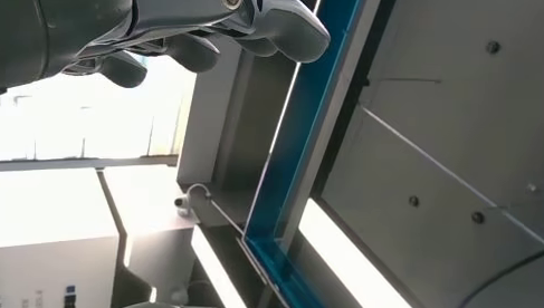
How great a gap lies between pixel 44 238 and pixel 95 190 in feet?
2.10

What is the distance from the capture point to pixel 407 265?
100.55 inches

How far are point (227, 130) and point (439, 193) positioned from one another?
1.49 meters

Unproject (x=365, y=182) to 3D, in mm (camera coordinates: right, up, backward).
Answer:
(499, -159, -2770)

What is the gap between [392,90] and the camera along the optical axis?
8.486 ft

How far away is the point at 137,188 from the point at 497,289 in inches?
92.39

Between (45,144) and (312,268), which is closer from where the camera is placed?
(312,268)

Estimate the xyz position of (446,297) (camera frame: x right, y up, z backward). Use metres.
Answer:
(0.797, -0.672, -2.378)

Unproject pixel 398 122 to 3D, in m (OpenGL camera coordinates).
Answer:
(0.617, 0.157, -2.570)

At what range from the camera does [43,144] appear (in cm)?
364.6

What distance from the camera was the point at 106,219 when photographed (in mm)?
3076

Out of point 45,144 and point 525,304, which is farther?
point 45,144

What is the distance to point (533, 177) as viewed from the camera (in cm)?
205.2

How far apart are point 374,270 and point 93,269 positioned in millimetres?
1996

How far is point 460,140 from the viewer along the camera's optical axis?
7.538 feet

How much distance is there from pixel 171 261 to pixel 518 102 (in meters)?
2.22

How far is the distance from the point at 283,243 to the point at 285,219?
0.14m

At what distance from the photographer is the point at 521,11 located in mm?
2069

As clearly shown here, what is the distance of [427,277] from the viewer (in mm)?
2457

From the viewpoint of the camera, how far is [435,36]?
2.38 meters
